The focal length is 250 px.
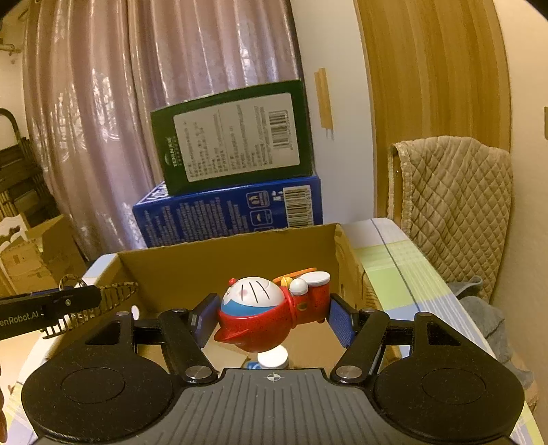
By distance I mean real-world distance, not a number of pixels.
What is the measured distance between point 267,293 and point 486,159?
2.212 feet

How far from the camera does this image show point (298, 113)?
0.286 metres

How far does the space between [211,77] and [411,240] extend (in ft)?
3.879

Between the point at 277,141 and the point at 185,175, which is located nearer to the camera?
the point at 277,141

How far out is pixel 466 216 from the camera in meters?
0.520

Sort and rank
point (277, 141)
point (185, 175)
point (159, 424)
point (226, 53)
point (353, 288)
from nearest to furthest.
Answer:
point (159, 424), point (353, 288), point (277, 141), point (185, 175), point (226, 53)

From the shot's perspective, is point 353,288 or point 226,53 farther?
point 226,53

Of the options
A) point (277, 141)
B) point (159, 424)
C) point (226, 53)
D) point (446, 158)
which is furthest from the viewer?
point (226, 53)

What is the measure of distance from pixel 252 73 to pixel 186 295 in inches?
44.72

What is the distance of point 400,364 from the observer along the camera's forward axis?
0.184ft

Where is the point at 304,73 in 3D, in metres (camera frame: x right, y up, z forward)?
(0.152, 0.789, 1.051)

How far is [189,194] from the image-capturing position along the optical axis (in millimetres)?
340

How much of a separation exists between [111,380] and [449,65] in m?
0.740

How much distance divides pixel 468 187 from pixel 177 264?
0.657 metres

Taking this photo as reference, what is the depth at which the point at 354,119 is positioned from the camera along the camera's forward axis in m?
0.592

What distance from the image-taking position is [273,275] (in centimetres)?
36.5

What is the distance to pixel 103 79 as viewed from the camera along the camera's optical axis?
1.024 metres

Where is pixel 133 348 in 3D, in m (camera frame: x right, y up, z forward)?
(-0.041, -0.033, 0.063)

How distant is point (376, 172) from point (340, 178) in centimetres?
31.5

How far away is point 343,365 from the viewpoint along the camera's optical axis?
6.0 centimetres

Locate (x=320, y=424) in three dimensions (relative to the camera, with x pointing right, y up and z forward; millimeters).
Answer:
(9, -37, 41)

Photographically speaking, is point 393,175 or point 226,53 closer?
point 393,175

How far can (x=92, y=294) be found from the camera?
5.92 inches
